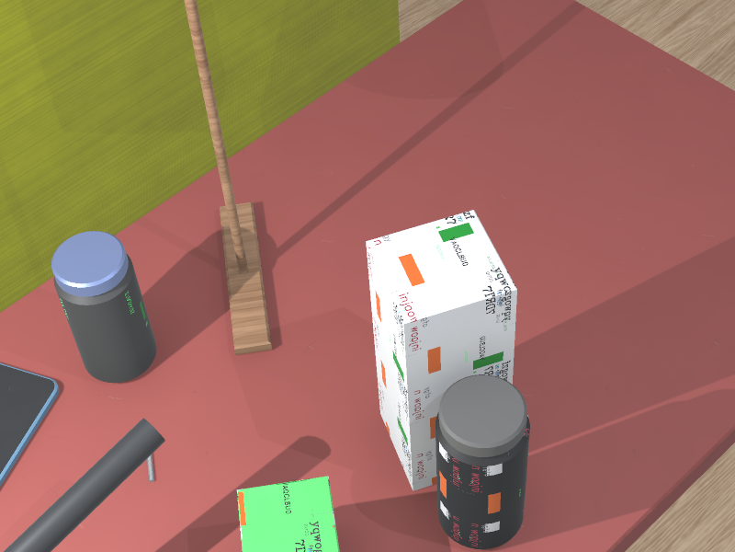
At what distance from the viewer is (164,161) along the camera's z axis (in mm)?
1466

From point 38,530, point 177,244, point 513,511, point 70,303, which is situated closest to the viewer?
point 38,530

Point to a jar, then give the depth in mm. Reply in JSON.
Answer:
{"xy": [104, 306], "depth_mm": 987}

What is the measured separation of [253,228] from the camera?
3.773 feet

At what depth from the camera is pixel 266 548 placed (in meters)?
0.88

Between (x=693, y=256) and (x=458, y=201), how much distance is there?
20.9cm

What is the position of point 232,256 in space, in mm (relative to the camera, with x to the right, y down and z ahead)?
(-116, -17, 1131)

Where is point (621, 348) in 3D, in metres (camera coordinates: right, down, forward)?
(0.205, 0.058, 1.061)

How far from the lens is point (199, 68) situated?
0.94 meters

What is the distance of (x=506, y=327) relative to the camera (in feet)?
2.85

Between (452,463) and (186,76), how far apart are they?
687mm

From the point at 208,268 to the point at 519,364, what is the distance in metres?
0.28

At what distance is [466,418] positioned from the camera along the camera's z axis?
2.826ft

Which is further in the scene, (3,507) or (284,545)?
(3,507)

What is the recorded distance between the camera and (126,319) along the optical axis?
39.79 inches

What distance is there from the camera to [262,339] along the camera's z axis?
1.07 m

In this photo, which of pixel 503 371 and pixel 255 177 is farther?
pixel 255 177

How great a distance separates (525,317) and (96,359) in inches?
13.69
